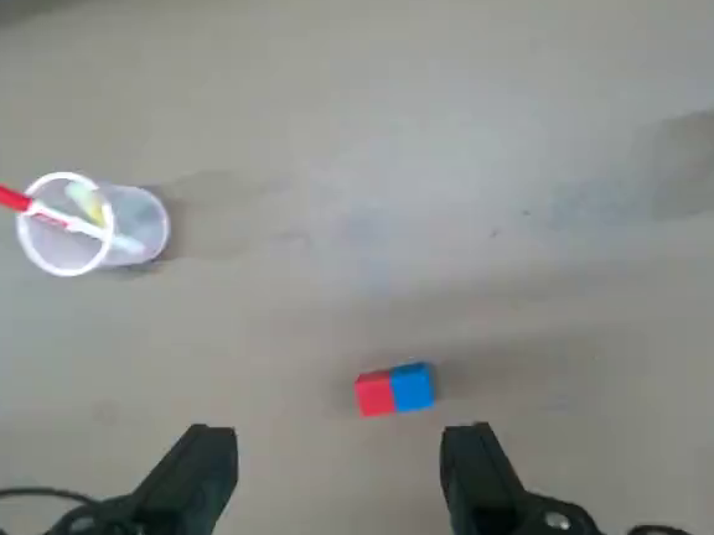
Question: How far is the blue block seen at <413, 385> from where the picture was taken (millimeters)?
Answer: 451 mm or so.

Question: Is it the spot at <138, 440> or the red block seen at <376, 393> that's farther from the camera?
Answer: Looks like the spot at <138, 440>.

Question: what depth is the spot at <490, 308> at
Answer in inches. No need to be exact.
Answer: It's roughly 18 in from the lens.

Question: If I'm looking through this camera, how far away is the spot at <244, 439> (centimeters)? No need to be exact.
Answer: Roughly 52 cm from the viewpoint.

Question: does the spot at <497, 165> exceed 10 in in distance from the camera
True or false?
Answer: true

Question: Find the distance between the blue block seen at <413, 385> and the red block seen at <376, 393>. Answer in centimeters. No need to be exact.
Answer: It comes to 4 cm.

